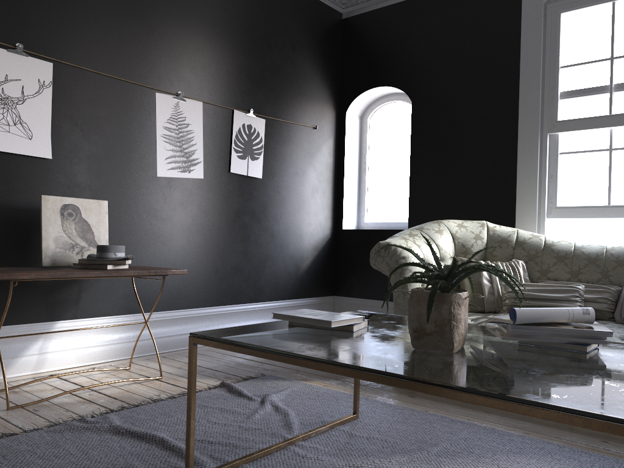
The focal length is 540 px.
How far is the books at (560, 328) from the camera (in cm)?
192.7
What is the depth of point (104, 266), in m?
3.36
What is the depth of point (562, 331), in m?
1.93
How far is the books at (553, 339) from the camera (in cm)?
194.2
